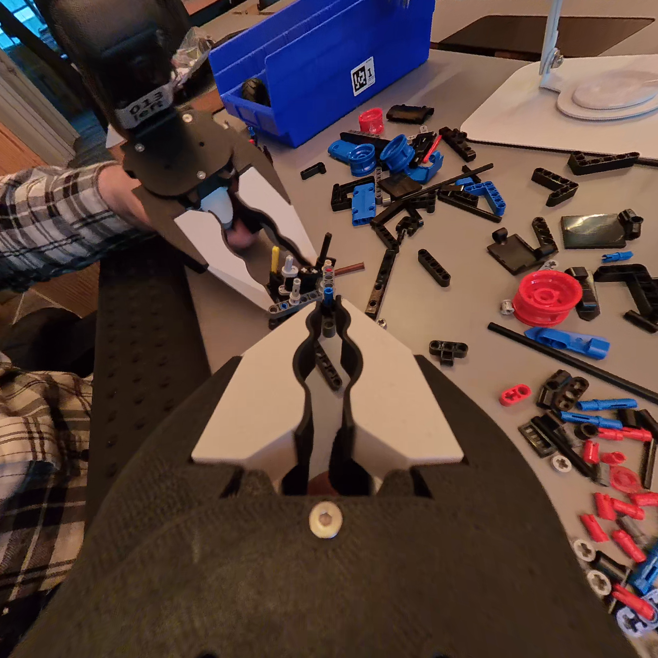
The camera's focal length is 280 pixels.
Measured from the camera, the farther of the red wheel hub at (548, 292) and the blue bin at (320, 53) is the blue bin.
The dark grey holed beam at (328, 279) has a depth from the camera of 16.4 centimetres.
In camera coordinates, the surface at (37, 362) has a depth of 42.1 centimetres.
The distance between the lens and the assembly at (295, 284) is 18.7 centimetres.
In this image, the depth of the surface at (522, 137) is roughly 27.0 centimetres.
